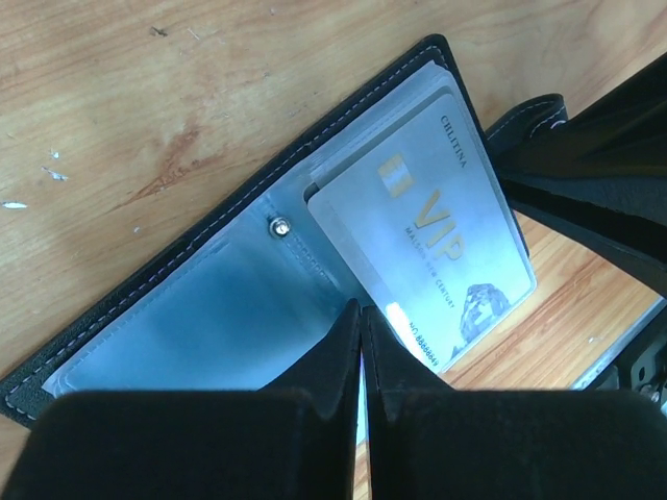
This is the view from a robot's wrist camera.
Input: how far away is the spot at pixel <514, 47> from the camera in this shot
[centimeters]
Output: about 15.9 cm
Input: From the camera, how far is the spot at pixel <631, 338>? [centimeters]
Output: about 26.4 cm
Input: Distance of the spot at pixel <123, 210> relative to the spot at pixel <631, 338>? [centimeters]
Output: about 28.7 cm
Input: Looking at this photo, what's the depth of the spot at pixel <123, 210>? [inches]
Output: about 4.6 in
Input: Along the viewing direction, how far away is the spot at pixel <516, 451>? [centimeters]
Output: about 3.0 cm
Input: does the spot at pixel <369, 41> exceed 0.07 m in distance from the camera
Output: yes
